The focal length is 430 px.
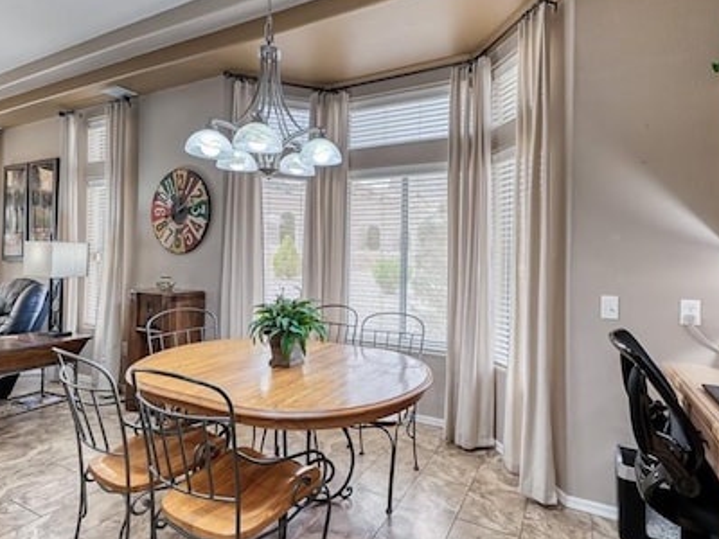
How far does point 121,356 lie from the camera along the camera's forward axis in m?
4.24

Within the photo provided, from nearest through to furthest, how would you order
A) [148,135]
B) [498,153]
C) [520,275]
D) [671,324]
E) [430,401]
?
1. [671,324]
2. [520,275]
3. [498,153]
4. [430,401]
5. [148,135]

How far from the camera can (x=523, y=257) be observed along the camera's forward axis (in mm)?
2439

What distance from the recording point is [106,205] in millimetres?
4579

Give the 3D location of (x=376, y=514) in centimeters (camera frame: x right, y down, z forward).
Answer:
(11, 129, 233)

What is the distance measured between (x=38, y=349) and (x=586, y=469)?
3986 millimetres

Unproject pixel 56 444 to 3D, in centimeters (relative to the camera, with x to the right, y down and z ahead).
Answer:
(-215, 124, 330)

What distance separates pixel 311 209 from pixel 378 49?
142cm

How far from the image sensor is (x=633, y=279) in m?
2.10

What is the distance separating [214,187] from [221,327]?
1.24 m

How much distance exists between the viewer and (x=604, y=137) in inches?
84.0

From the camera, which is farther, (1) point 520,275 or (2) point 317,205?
(2) point 317,205

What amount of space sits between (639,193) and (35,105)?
5.82 m

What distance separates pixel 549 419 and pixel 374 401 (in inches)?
48.3

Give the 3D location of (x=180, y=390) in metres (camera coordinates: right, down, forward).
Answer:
(-0.70, 0.48, 1.78)

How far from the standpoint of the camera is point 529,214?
7.86ft

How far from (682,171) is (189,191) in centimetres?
373

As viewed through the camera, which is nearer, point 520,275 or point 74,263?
point 520,275

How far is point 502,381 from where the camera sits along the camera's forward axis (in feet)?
9.86

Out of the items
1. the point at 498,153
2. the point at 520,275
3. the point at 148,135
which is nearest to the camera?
the point at 520,275

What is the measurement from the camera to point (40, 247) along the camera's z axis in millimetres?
3903

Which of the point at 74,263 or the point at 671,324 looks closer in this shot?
the point at 671,324

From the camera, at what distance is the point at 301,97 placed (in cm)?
380
